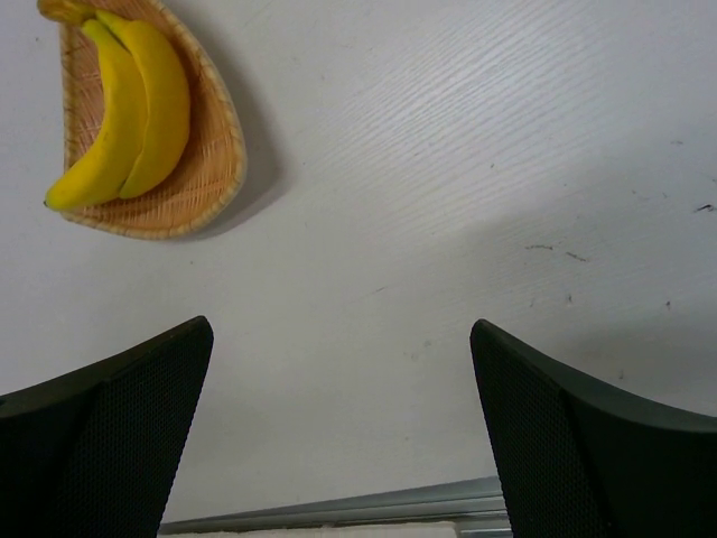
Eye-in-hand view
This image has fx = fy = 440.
- Which one is less deep in the scene, the surface at (422, 223) or the surface at (102, 323)?
= surface at (422, 223)
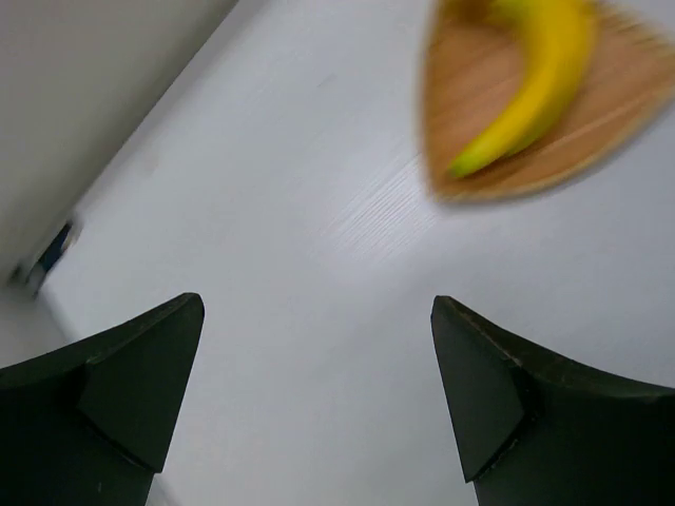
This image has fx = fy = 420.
- Which one is less deep in the scene, the surface at (109, 105) or the surface at (434, 171)?
= surface at (434, 171)
